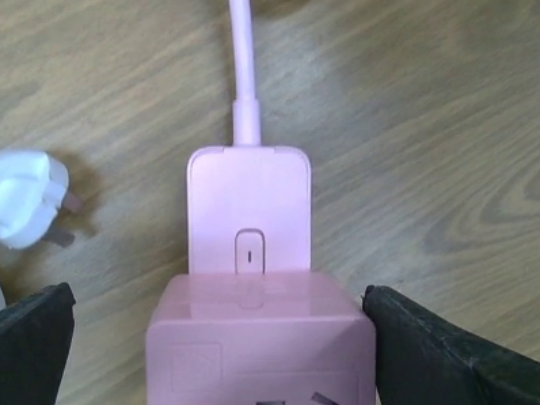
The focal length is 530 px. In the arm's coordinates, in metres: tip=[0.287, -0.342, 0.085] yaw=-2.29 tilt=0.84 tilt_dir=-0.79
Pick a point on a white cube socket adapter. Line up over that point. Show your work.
White cube socket adapter: at (263, 359)
Where the gripper would land: (217, 295)
Gap right in the image ≈ 0.011 m
Gap up in the image ≈ -0.014 m
Image right, in the arm's axes = (cos(yaw), sin(yaw)) = (cos(-2.29), sin(-2.29)) = (-0.659, -0.752)
Image up, in the arm's axes = (-sin(yaw), cos(yaw)) = (0.752, -0.659)
Move = gap right * image right + gap up * image up = 0.011 * (-0.659, -0.752) + (-0.014) * (0.752, -0.659) = (-0.018, 0.001) m
Goal = tip + move = (0.287, -0.342) + (-0.018, 0.001) = (0.269, -0.341) m
Length of the move = sqrt((-0.018)^2 + 0.001^2) = 0.018 m
Lined up already (within 0.02 m)? 0.018 < 0.02, so yes
